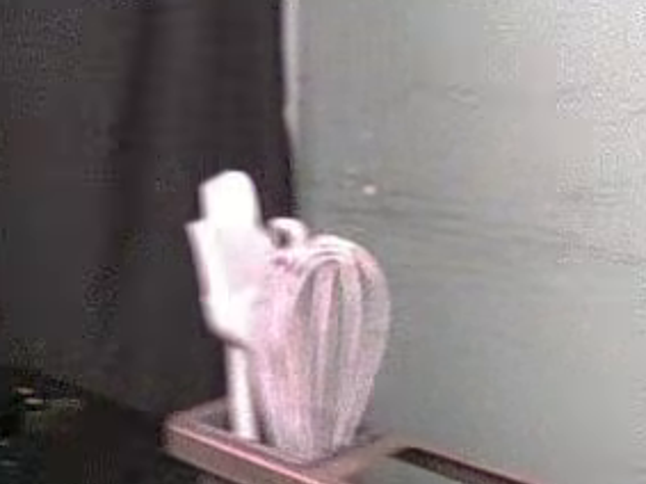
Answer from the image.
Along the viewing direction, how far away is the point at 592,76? 0.819 m, roughly.
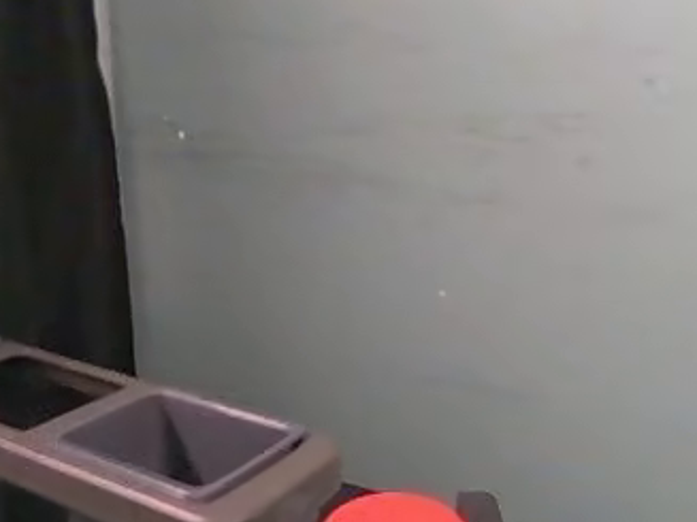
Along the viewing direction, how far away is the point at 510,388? 0.809 m, roughly.
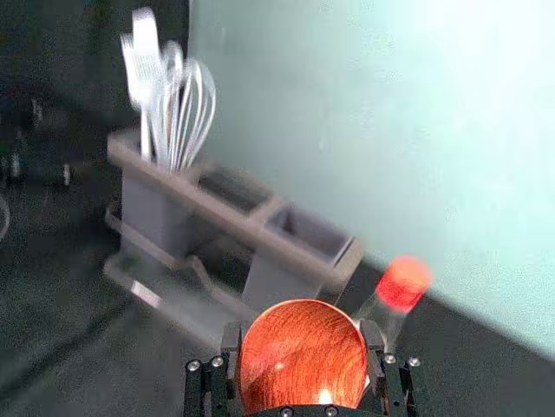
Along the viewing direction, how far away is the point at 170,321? 0.349 m, roughly.
